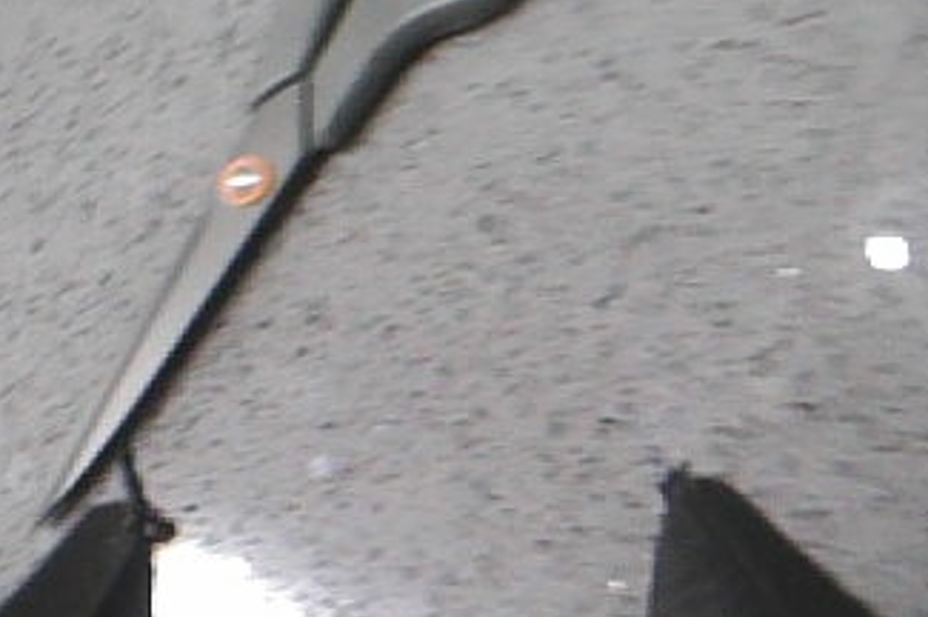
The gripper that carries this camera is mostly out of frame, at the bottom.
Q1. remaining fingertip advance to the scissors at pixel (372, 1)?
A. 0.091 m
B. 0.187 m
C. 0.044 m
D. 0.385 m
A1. B. 0.187 m

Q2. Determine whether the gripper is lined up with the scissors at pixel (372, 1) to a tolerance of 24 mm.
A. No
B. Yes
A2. B. Yes

